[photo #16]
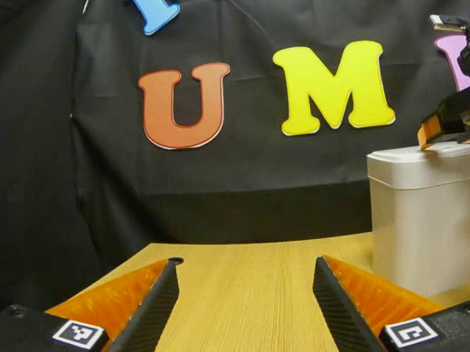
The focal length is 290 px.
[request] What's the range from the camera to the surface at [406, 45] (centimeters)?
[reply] ~69.0 cm
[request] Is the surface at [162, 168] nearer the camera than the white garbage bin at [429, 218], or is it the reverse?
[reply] the white garbage bin at [429, 218]
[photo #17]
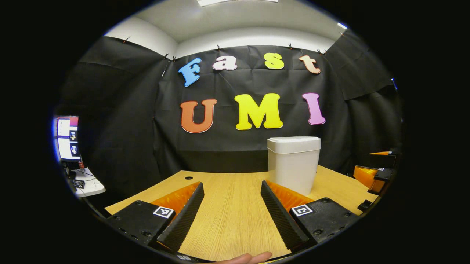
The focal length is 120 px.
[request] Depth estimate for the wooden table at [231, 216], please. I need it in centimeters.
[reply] ~29.0 cm
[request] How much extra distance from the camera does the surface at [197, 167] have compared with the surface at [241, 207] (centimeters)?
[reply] ~46.0 cm
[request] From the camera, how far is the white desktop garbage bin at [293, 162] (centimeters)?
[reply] ~33.9 cm
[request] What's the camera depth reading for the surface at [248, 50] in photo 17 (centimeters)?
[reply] ~83.9 cm
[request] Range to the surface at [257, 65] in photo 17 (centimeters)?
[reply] ~82.3 cm
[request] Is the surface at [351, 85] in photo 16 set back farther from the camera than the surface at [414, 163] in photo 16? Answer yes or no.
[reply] yes
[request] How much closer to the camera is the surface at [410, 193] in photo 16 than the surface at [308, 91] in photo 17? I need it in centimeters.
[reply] 41.2 cm
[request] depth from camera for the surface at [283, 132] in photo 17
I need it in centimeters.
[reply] ~77.1 cm
